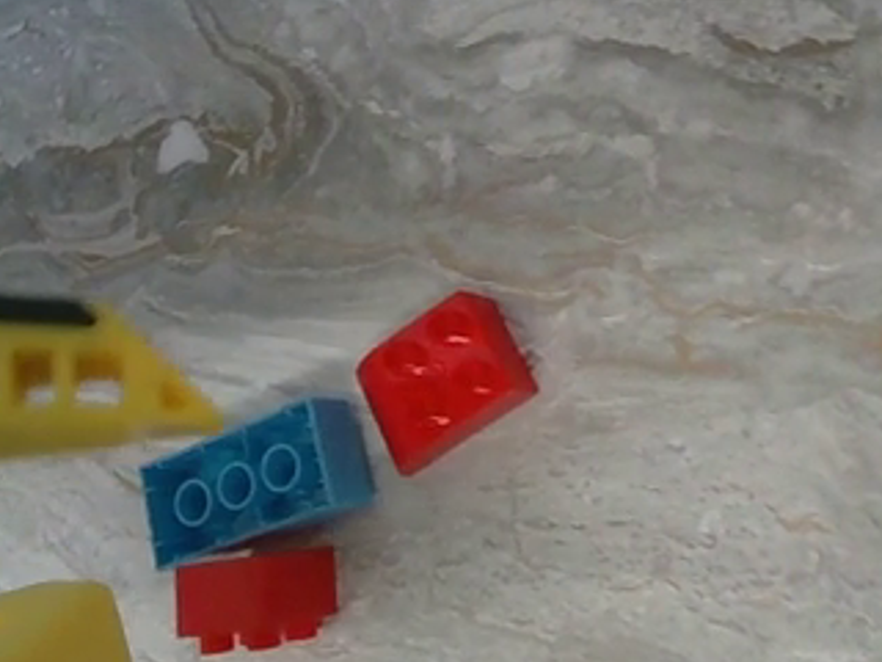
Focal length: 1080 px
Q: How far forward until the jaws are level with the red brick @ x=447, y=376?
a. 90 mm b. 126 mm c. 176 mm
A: c
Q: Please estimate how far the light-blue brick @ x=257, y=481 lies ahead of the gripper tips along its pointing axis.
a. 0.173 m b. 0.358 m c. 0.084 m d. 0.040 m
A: a
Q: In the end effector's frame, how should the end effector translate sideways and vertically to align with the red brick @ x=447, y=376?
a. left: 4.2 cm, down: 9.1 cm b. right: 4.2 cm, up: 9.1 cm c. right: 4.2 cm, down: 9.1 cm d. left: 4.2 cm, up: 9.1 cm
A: a
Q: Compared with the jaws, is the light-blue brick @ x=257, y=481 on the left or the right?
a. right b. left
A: b
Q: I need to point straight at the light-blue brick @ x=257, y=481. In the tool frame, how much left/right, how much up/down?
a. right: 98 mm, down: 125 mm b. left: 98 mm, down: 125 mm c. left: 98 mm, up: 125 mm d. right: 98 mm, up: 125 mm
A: b
